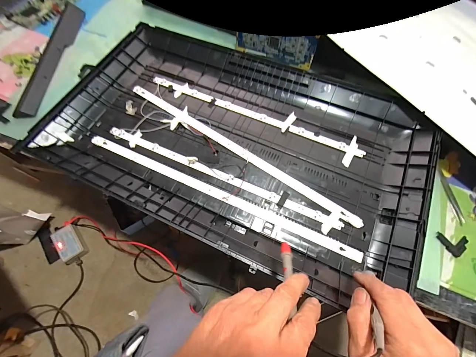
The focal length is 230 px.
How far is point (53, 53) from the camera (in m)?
0.582
